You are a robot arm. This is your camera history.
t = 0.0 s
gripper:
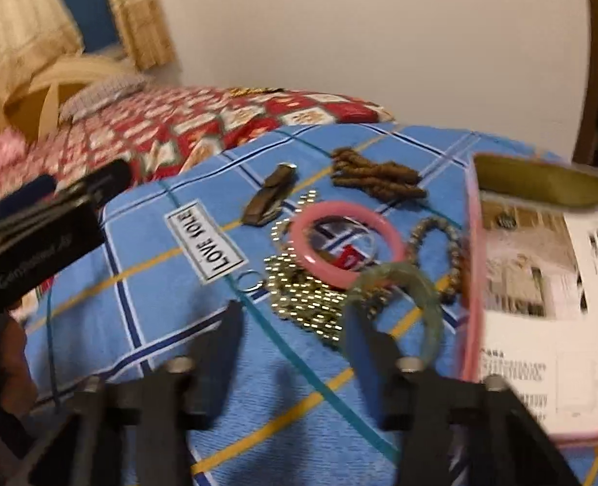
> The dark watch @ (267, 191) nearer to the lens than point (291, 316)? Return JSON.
{"answer": false}
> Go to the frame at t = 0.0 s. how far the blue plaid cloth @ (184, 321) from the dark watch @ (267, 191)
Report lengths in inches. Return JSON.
{"answer_in": 5.2}
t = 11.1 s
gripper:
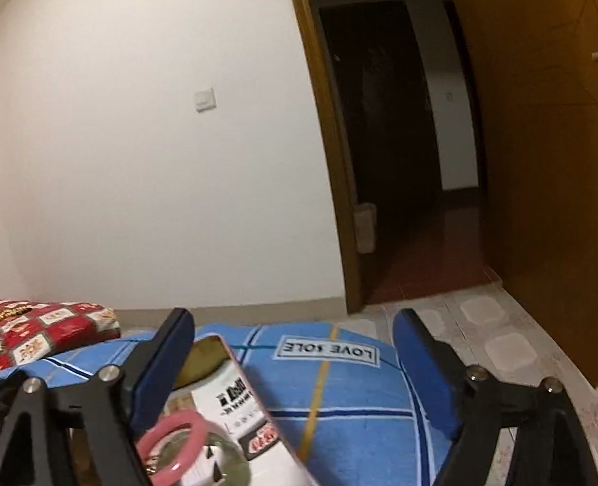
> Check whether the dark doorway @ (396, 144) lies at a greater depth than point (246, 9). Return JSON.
{"answer": true}
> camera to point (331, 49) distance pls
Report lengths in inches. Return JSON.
{"answer_in": 90.6}
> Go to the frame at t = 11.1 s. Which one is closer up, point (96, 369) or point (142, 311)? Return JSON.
{"answer": "point (96, 369)"}
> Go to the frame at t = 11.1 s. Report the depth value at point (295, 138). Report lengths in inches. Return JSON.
{"answer_in": 44.4}
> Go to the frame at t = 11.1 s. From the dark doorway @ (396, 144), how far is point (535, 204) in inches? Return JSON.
{"answer_in": 72.2}
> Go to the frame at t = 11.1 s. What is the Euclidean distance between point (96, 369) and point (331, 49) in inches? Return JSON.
{"answer_in": 111.7}
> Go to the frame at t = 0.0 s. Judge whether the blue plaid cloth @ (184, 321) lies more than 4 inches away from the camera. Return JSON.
{"answer": true}
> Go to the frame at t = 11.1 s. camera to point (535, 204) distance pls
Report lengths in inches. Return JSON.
{"answer_in": 35.0}
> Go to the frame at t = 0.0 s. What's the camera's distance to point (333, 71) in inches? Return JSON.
{"answer_in": 56.2}
